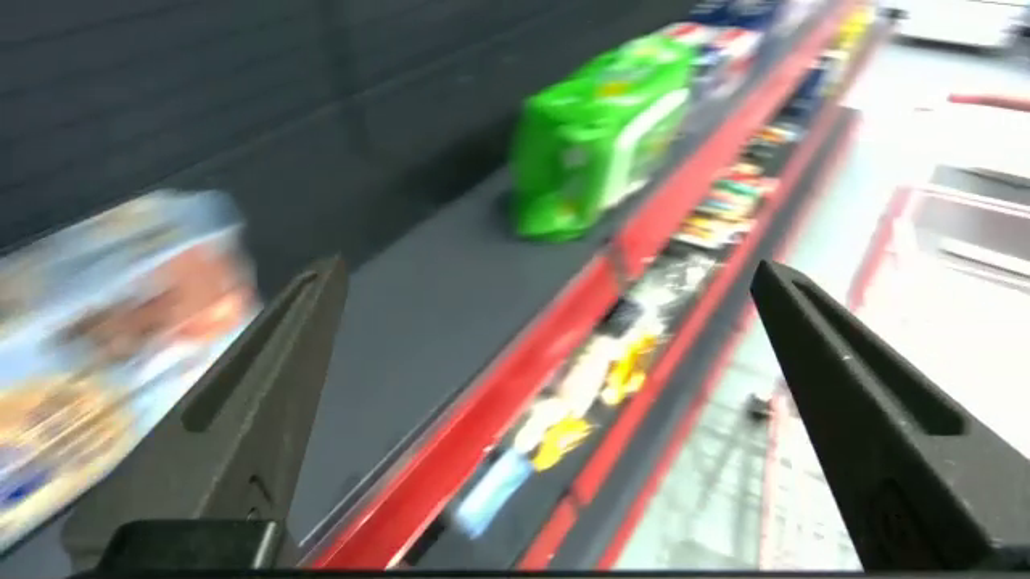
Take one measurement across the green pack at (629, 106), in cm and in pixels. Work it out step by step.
Real size ≈ 20.2 cm
Endpoints: (511, 202), (693, 55)
Size in the image = √((693 - 511)² + (202 - 55)²) = 234 px
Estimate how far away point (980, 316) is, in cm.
166.3
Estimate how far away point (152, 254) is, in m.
0.288
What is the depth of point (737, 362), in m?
1.523
